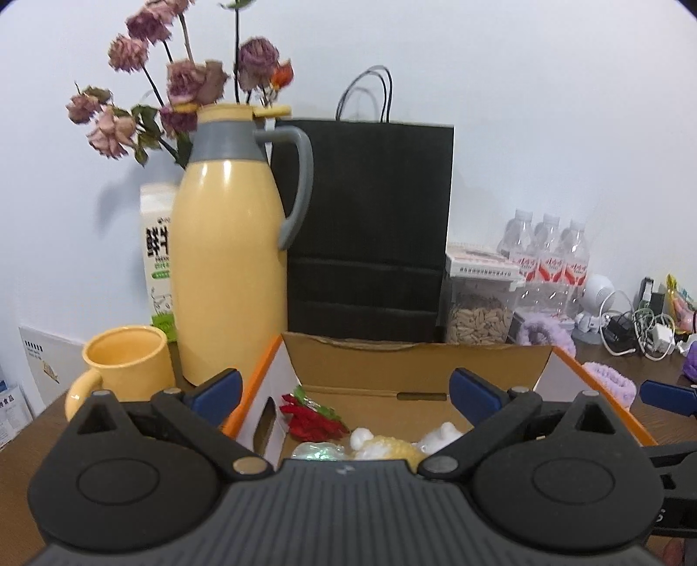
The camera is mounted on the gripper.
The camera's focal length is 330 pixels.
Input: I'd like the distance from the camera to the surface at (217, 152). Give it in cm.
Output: Roughly 28.7 cm
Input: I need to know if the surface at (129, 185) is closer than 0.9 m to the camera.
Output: Yep
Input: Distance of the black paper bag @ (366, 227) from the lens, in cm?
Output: Roughly 43.3 cm
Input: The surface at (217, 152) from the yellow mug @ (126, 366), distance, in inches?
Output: Roughly 8.7 in
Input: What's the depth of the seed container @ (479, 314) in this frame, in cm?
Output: Roughly 43.5 cm
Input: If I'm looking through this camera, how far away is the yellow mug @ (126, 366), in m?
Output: Roughly 0.232 m
